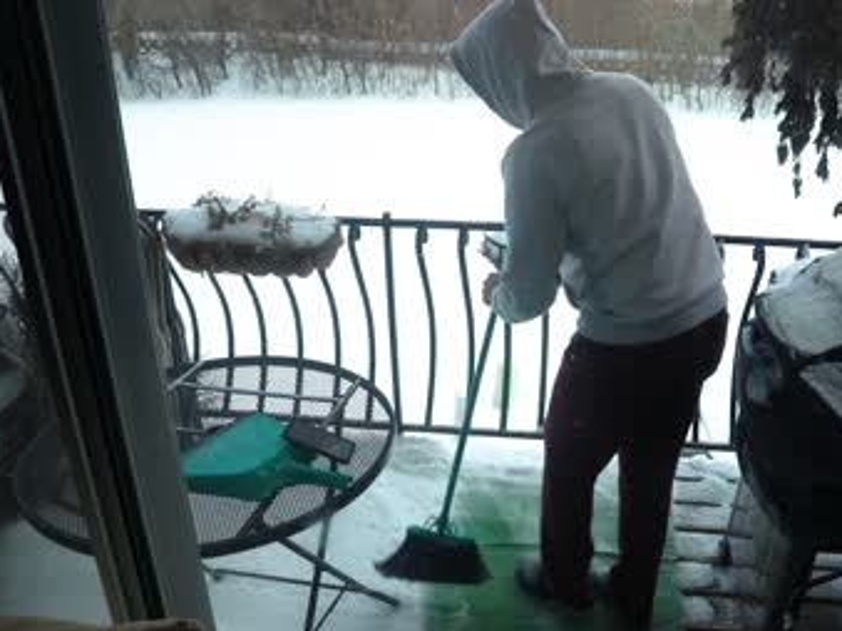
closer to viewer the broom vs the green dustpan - the green dustpan
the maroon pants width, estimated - 1.2 feet
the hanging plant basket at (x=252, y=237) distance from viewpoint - 9.4 feet
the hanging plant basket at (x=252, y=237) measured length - 1.7 feet
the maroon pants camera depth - 9.1 feet
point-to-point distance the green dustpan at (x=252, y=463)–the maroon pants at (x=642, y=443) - 3.5 feet
